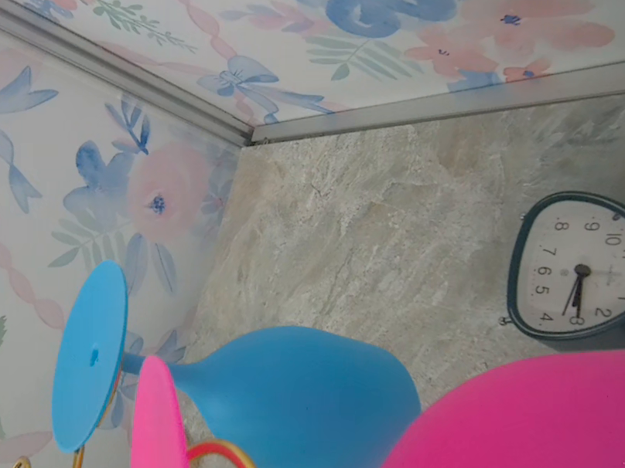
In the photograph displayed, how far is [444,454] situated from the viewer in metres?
0.14

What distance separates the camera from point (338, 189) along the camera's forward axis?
593 millimetres

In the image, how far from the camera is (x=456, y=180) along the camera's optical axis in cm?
48.7

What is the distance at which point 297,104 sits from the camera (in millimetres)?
675

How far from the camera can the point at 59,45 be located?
2.025ft

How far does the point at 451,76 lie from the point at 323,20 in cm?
12.6

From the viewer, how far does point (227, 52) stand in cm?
58.5

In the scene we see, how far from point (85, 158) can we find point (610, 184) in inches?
22.59

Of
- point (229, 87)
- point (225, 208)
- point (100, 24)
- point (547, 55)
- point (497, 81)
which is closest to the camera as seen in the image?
point (547, 55)

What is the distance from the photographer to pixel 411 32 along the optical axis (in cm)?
46.7

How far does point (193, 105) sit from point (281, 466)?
593 mm

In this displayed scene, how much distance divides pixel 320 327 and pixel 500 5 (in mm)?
302

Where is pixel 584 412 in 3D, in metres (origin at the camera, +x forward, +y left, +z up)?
(0.136, -0.060, -0.039)

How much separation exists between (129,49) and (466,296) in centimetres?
48.3

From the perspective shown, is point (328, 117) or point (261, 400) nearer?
point (261, 400)

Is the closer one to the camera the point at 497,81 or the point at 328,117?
the point at 497,81

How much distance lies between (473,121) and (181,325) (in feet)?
1.63

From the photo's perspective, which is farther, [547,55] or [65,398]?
[547,55]

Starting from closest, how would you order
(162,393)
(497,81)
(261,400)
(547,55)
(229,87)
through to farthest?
(162,393), (261,400), (547,55), (497,81), (229,87)

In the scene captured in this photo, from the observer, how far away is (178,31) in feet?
1.85

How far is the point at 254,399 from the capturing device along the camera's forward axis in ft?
0.76

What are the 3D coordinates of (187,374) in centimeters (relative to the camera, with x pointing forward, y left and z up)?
(23.0, 5.9, -6.1)

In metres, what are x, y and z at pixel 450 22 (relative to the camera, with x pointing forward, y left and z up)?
(0.443, -0.097, 0.151)
